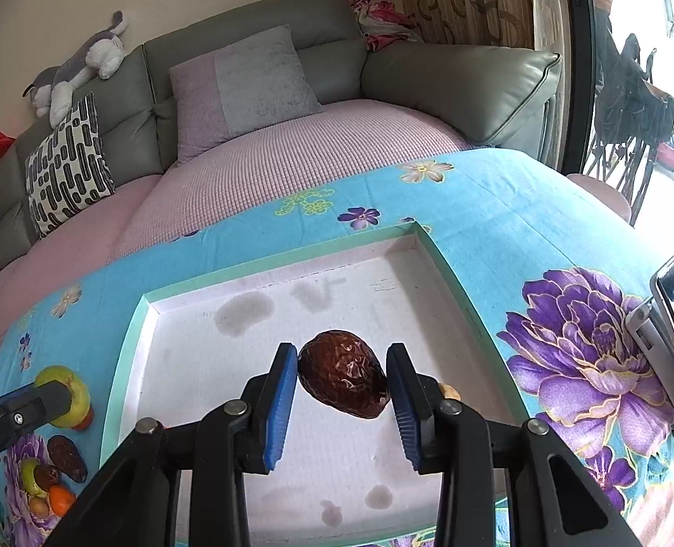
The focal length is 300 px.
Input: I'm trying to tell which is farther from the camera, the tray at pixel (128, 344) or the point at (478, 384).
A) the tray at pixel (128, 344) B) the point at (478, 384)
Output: A
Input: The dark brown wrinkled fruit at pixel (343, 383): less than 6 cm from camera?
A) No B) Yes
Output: A
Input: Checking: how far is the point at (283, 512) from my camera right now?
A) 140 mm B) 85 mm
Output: A
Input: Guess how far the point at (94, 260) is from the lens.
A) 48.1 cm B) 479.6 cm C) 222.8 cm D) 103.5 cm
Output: A
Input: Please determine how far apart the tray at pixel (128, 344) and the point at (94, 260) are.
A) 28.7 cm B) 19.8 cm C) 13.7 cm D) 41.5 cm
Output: D
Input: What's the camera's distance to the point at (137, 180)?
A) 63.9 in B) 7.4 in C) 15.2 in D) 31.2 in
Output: D
